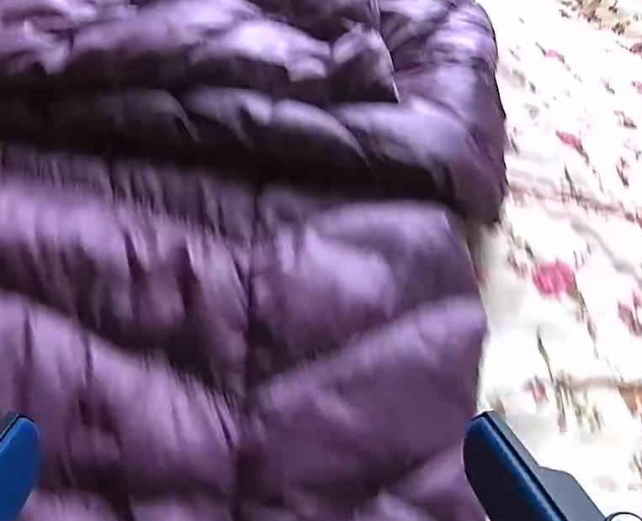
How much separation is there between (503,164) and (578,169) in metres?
0.089

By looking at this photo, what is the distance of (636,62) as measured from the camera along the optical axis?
39.8cm

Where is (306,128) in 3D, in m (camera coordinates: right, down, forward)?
(-0.004, -0.044, 0.169)

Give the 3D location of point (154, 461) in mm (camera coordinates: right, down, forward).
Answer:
(-35, 44, 103)

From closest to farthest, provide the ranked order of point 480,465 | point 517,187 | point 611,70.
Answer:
point 480,465, point 517,187, point 611,70

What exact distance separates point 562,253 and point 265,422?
0.159m

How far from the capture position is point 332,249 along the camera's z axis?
15.2 cm

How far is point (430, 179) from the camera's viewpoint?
6.68 inches

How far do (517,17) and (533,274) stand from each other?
0.267 m

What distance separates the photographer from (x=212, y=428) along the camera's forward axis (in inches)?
4.39

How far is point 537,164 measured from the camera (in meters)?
0.248

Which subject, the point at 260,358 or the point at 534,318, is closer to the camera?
the point at 260,358

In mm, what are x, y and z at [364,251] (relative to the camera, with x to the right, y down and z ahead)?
(13, -3, 153)

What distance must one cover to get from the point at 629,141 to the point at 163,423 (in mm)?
325

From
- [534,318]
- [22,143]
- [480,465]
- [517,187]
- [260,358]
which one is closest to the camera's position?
[480,465]

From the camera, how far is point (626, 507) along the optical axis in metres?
0.142

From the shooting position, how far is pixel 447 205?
0.172 metres

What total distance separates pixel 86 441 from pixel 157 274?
4.9 centimetres

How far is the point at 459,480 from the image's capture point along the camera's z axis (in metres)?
0.118

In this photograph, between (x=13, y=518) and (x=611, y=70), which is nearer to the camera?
(x=13, y=518)

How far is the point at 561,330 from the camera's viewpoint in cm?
18.3

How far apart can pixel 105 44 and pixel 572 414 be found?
21.0 centimetres

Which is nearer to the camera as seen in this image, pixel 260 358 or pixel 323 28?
pixel 260 358
